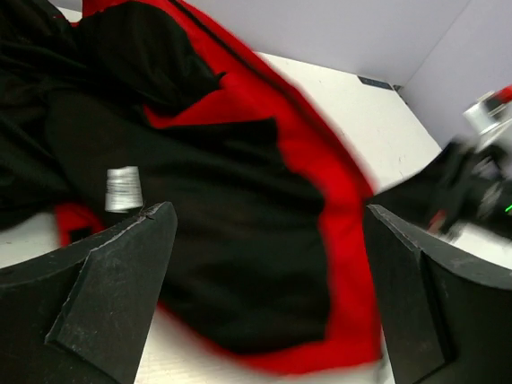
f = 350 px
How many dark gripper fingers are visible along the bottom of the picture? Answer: There are two dark gripper fingers.
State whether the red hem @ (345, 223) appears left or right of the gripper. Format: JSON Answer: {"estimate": "right"}
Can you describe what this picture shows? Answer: Two dark gripper fingers are in front of a black and red piece of fabric spread on a white surface, with a blurry dark device at the right.
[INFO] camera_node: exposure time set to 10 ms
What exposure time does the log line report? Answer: The log line reports an exposure time of 10 ms.
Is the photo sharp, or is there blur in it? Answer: Partly motion-blurred
